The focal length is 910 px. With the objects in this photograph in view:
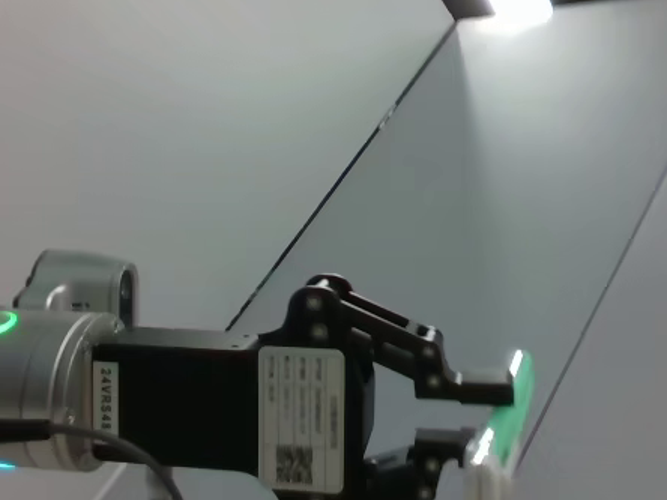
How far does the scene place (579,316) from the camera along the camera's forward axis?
74.9 cm

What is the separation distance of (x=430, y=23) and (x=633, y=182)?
0.478 m

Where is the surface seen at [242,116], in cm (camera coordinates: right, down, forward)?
(-10.1, -14.9, 101.5)

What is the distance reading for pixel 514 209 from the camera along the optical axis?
2.923 ft

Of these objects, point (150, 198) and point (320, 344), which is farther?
point (150, 198)

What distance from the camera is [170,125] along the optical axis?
95.8 centimetres

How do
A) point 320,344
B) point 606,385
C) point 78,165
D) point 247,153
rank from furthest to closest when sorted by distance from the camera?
point 247,153 > point 78,165 > point 606,385 > point 320,344

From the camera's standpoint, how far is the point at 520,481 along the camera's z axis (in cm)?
66.9

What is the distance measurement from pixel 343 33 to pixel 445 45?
168 millimetres

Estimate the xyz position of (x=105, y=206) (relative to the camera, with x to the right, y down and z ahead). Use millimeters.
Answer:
(-224, -43, 912)

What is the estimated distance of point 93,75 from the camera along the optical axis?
2.972ft

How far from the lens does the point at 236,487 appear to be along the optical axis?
82.2cm

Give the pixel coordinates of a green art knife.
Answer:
(505, 418)

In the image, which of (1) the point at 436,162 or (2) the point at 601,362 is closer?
(2) the point at 601,362

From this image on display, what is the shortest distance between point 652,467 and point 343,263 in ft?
1.421

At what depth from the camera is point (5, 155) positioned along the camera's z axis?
0.851m

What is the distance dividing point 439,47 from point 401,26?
68 mm

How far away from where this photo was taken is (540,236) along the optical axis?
843 millimetres
